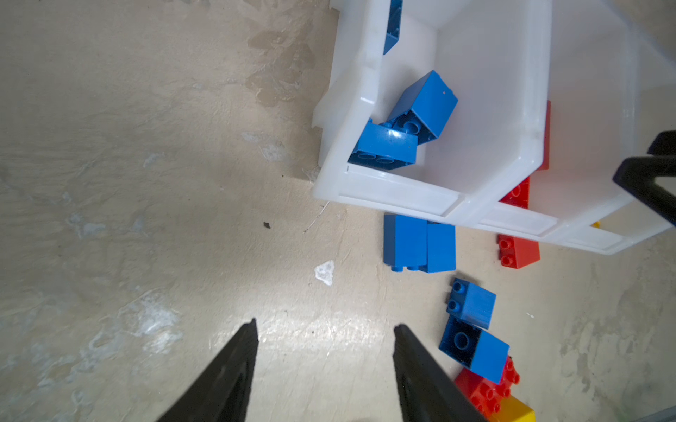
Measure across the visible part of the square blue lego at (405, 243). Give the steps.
True size ≈ 3.5 cm
Edges: (383, 243), (426, 243)
Size in pixels = 426 − 383 = 43 px
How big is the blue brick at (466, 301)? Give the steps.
True size ≈ 4.2 cm
Edges: (450, 296), (493, 310)
Size in pixels = √((493 − 450)² + (310 − 296)²) = 45 px
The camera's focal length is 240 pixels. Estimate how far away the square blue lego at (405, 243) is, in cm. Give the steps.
Distance from the camera = focal length × true size / size in pixels = 240 × 3.5 / 43 = 19.5 cm
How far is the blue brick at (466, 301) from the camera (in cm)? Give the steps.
Distance from the camera = focal length × true size / size in pixels = 240 × 4.2 / 45 = 22.4 cm
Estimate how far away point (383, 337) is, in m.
0.195
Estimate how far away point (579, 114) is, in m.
0.213
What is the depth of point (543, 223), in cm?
20.7
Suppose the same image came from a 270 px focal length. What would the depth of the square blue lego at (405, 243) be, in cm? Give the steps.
Distance from the camera = focal length × true size / size in pixels = 270 × 3.5 / 43 = 22.0 cm
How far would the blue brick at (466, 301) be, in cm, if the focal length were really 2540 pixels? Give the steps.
Distance from the camera = focal length × true size / size in pixels = 2540 × 4.2 / 45 = 237.1 cm
